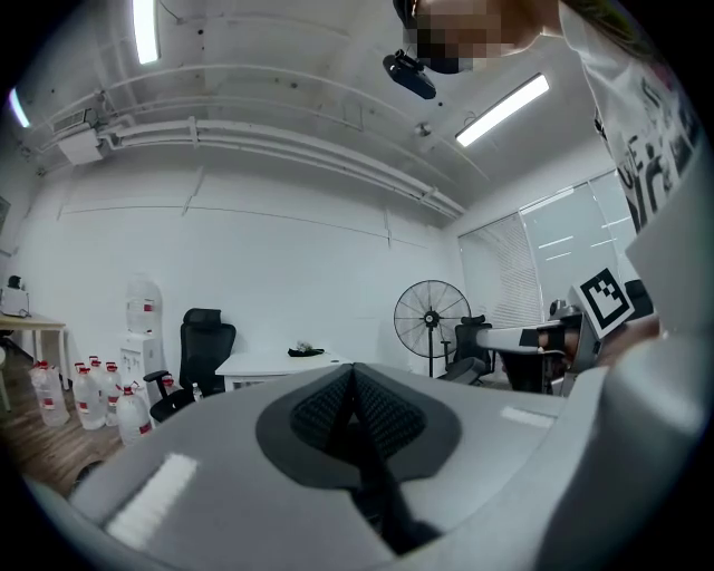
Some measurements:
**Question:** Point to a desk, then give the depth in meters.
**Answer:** (285, 363), 1.12 m

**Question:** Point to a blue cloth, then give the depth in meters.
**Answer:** blue cloth not visible

